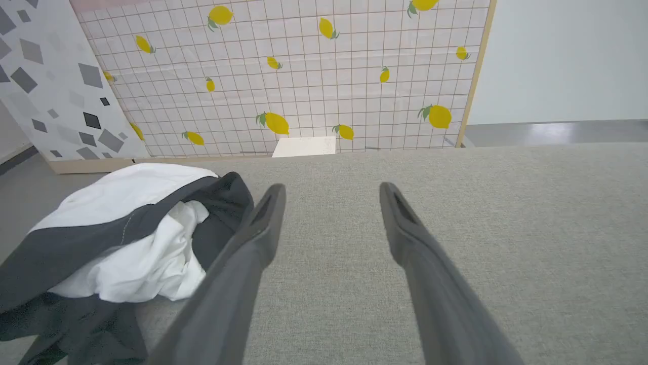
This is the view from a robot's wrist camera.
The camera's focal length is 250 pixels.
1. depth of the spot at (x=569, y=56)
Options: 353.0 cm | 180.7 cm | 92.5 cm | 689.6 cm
92.5 cm
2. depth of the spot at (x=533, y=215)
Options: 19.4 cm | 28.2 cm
28.2 cm
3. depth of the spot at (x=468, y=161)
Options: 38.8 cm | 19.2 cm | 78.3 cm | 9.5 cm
38.8 cm
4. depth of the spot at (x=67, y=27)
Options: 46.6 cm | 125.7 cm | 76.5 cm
76.5 cm
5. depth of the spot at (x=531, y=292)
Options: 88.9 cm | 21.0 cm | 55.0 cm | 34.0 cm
21.0 cm
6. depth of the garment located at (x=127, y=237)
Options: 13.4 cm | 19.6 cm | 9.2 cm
19.6 cm
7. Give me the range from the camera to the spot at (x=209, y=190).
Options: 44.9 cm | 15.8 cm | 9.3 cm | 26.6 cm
26.6 cm
